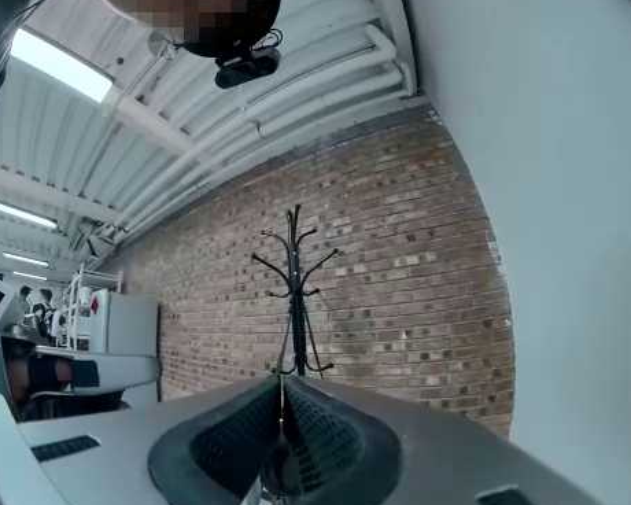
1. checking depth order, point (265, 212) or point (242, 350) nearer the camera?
point (242, 350)
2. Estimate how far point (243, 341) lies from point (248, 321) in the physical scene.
0.14 metres
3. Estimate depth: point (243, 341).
1.24 metres
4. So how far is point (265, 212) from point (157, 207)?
1.41 metres
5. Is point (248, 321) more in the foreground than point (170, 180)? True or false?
true
